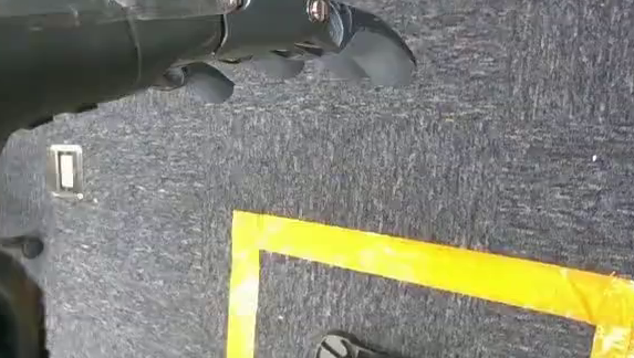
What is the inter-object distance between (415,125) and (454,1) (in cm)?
14.9

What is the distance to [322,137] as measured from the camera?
2.189ft

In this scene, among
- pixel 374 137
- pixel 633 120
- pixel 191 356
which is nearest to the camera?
pixel 633 120

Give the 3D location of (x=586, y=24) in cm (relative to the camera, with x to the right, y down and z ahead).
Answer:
(28.1, -16.1, 51.7)

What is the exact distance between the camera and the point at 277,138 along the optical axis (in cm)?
70.1

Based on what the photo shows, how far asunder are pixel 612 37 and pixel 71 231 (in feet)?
3.10

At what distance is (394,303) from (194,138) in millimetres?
410

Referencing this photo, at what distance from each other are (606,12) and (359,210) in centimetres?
34.9

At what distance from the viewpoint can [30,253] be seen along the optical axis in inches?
38.61

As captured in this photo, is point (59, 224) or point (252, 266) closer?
point (252, 266)

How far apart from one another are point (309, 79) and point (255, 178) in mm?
170

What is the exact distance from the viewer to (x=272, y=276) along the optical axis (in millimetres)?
717

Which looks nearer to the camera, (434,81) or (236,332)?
(434,81)

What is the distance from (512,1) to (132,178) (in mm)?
657

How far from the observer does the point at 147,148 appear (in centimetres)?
82.3

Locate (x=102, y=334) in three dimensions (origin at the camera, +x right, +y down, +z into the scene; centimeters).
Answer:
(-43.5, 31.4, 91.7)

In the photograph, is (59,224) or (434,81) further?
(59,224)

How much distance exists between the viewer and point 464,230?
0.58m

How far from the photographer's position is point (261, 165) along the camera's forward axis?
2.350ft

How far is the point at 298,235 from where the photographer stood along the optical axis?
692 millimetres

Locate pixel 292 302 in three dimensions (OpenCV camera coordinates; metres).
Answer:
(-0.037, 0.185, 0.701)

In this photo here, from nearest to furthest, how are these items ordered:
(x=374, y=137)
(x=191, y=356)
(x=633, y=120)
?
(x=633, y=120)
(x=374, y=137)
(x=191, y=356)

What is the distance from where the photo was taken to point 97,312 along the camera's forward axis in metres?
0.92
